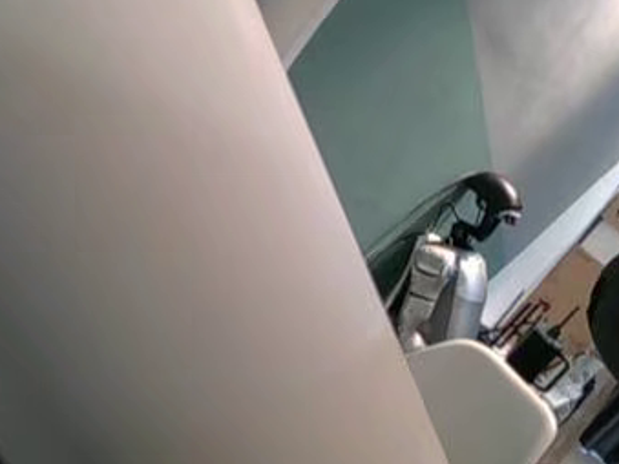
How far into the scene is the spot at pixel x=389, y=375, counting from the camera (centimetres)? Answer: 6.4 centimetres
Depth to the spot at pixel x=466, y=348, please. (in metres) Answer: 0.107 metres
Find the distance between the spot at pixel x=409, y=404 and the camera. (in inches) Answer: 2.6 inches
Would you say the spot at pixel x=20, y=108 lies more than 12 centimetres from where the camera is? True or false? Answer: false
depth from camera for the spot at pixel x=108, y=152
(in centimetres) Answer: 4.8 centimetres
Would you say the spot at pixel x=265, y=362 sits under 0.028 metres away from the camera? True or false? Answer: false
